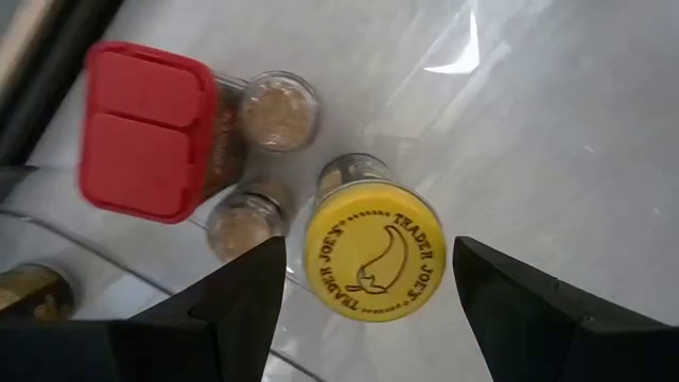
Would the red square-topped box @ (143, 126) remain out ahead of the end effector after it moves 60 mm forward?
no
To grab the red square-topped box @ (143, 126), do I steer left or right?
left
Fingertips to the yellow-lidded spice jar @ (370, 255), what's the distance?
0.3 cm
